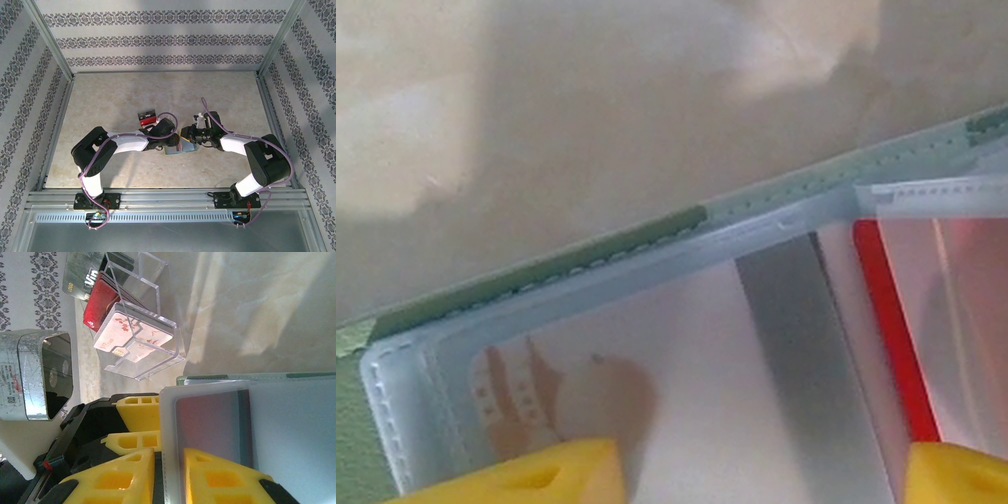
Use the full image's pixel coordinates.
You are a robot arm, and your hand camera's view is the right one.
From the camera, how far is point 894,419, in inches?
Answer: 4.3 in
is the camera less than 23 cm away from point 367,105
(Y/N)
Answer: Y
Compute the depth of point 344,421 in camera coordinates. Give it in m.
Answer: 0.092 m
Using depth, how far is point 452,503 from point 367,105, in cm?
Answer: 4.6 cm
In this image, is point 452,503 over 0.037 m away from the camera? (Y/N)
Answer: Y
